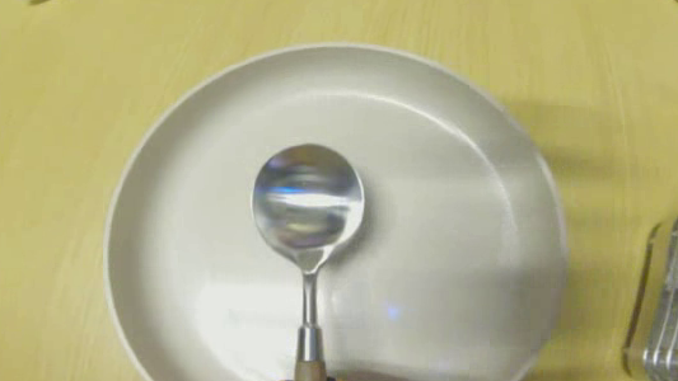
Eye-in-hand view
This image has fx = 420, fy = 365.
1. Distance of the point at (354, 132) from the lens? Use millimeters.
about 220 millimeters
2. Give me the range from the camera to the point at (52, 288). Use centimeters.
about 21.8 centimeters
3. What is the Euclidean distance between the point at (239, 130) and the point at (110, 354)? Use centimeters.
about 17.0 centimeters
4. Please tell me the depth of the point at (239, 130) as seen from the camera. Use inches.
about 8.9 inches
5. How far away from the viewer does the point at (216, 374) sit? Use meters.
about 0.176 meters
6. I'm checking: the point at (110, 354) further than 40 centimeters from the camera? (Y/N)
N
